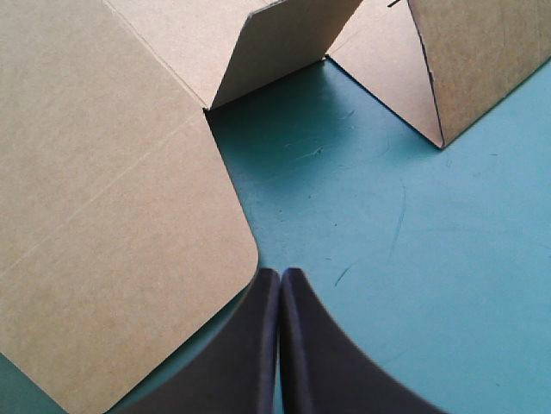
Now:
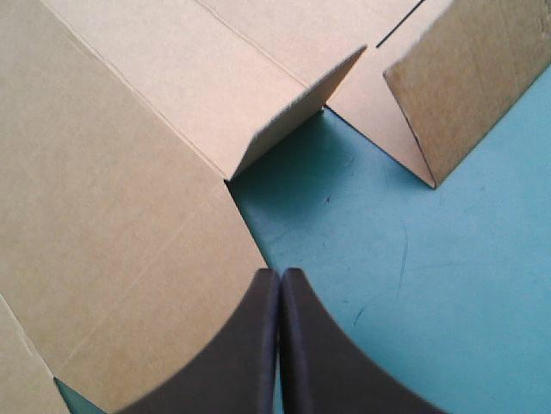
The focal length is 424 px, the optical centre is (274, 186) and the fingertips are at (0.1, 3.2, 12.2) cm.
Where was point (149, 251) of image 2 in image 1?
[102, 179]
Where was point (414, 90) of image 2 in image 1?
[435, 15]
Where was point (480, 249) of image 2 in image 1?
[488, 217]
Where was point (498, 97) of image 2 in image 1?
[519, 59]
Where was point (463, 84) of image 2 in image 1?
[486, 28]
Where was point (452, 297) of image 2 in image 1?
[452, 264]
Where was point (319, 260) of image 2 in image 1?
[302, 213]
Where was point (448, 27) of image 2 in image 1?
out of view
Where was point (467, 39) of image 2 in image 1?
out of view
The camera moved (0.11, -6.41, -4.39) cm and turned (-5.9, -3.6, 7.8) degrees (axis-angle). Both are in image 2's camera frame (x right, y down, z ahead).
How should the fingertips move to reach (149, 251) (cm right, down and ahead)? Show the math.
In image 1: (102, 179)
Lens distortion: small
With the camera's turn undone = (102, 179) rotated by (5.9, 3.6, -7.8) degrees = (129, 157)
Parallax in y = 157 - 251 = -94 px
Pixels from centre = 157 - 186 = -29 px
Depth = (focal length * move down - pixels from centre * move ahead) / parallax = (424 * (-6.41) - (-29) * (-4.39)) / (-94) = (-2717.84 - 127.31) / (-94) = -2845.15 / (-94) = 30.3 cm
Right of the camera = (x - centre x) * depth / focal length = (149 - 274) * 30.3 / 424 = -8.9 cm
Down from the camera = (y - centre y) * depth / focal length = (251 - 186) * 30.3 / 424 = 4.6 cm
From the fingertips = (right, down, depth) - fingertips = (-8.9, 4.6, 30.3) - (0.1, 3.2, 12.2) = (-9.0, 1.4, 18.1) cm
If I closed now, would that point be between the fingertips? no
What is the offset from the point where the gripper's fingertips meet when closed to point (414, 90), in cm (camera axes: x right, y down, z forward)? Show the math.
In image 1: (435, 15)
Lens distortion: small
With the camera's turn undone = (435, 15) rotated by (5.9, 3.6, -7.8) degrees = (446, -68)
Parallax in y = -68 - 90 = -158 px
Pixels from centre = -68 - 186 = -254 px
Depth = (focal length * move down - pixels from centre * move ahead) / parallax = (424 * (-6.41) - (-254) * (-4.39)) / (-158) = (-2717.84 - 1115.06) / (-158) = -3832.9 / (-158) = 24.3 cm
Right of the camera = (x - centre x) * depth / focal length = (414 - 274) * 24.3 / 424 = 8.0 cm
Down from the camera = (y - centre y) * depth / focal length = (90 - 186) * 24.3 / 424 = -5.5 cm
From the fingertips = (right, down, depth) - fingertips = (8.0, -5.5, 24.3) - (0.1, 3.2, 12.2) = (7.9, -8.7, 12.1) cm
If I closed now, would that point be between the fingertips? no
